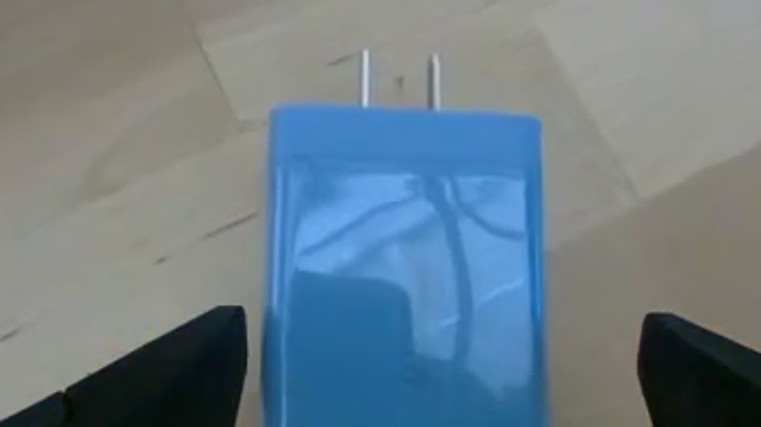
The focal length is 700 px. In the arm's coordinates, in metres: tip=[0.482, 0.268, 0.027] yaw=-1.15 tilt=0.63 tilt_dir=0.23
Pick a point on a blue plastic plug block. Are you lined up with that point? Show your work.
Blue plastic plug block: at (408, 280)
Spot straight below the gripper: (439, 339)
Offset right in the image: about -0.006 m
Offset up in the image: about 0.008 m
Image right, in the arm's axes = (cos(yaw), sin(yaw)) = (cos(-1.15), sin(-1.15)) = (0.408, -0.913)
Image up, in the arm's axes = (-sin(yaw), cos(yaw)) = (0.913, 0.408)
Move = offset right * image right + offset up * image up = -0.006 * (0.408, -0.913) + 0.008 * (0.913, 0.408) = (0.005, 0.009) m
New position = tip + move = (0.482, 0.268) + (0.005, 0.009) = (0.487, 0.277) m
Length of the move = sqrt(0.005^2 + 0.009^2) = 0.010 m
Lined up (within 0.02 m)? 0.010 < 0.02, so yes
